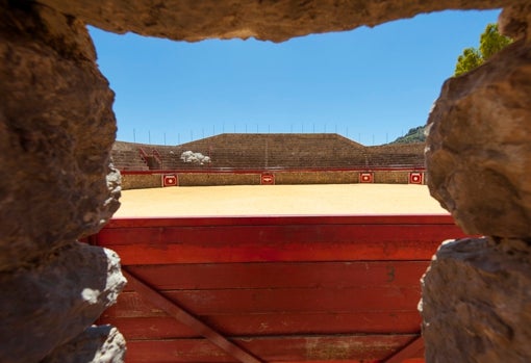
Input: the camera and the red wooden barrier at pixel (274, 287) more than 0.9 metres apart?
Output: Yes.
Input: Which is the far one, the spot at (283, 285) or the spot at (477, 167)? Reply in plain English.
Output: The spot at (283, 285) is the more distant one.
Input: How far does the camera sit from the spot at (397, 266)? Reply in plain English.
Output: The spot at (397, 266) sits about 1.61 metres away.
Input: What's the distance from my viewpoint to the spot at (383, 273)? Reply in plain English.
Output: It's roughly 1.61 metres from the lens.
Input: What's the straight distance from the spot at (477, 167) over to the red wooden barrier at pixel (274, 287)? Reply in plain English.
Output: About 1.11 metres.
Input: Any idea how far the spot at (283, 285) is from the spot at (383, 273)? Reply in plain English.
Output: Estimated: 0.54 metres.
